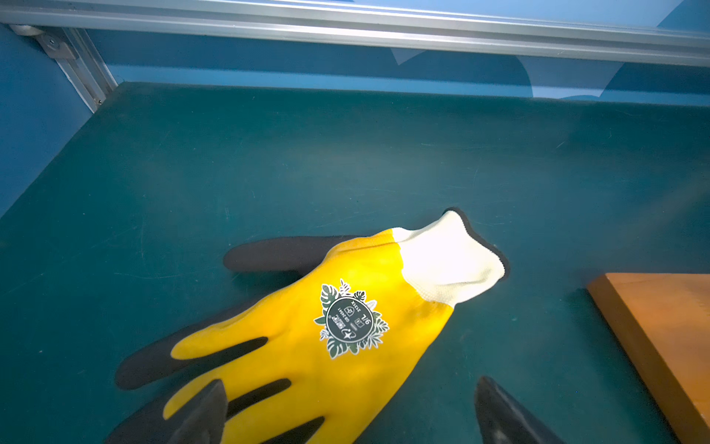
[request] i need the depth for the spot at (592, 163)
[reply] 297 millimeters.
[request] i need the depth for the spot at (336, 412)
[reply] 125 millimeters.
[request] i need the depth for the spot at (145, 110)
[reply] 295 millimeters.
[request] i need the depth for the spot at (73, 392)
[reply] 139 millimeters.
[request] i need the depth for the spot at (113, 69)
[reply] 313 millimeters.
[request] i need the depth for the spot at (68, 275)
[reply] 178 millimeters.
